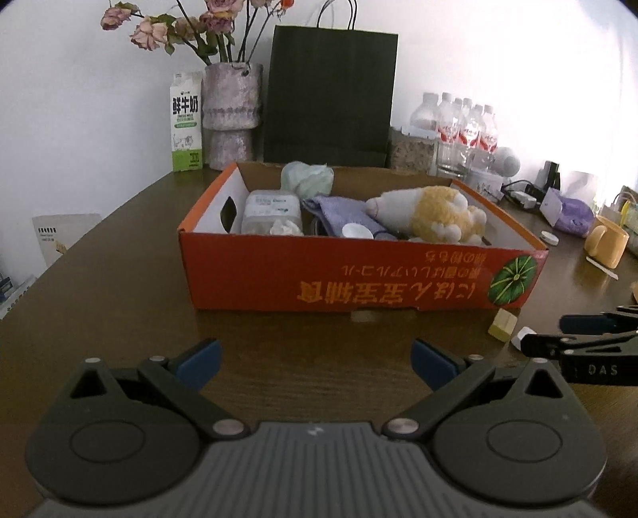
The depth at the point at (119,101) is 59.5 centimetres.
The distance between the lens and the point at (213,44) is 45.9 centimetres.
The straight-line distance between the point at (213,44) and the point at (343,148) is 36.3 centimetres.
In this image, the point at (343,148) is behind the point at (328,310) by roughly 34.0 centimetres.
The point at (190,55) and the point at (328,310) sit about 71.6 centimetres from each other.
